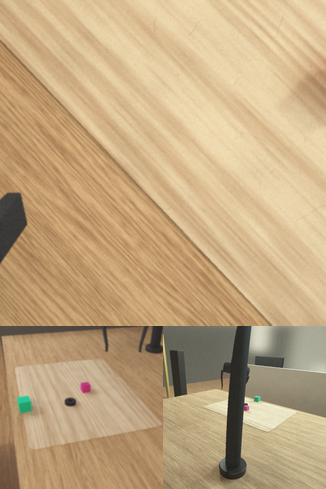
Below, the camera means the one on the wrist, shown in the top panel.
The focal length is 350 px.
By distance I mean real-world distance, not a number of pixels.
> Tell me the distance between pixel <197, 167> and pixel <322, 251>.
111 mm
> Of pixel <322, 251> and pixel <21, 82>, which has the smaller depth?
pixel <322, 251>
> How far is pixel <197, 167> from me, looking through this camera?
272 mm
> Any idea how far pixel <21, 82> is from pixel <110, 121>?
85 mm
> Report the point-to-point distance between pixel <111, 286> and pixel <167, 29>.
211 mm
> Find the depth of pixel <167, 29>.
269 mm
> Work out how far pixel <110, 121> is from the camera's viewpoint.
283 mm
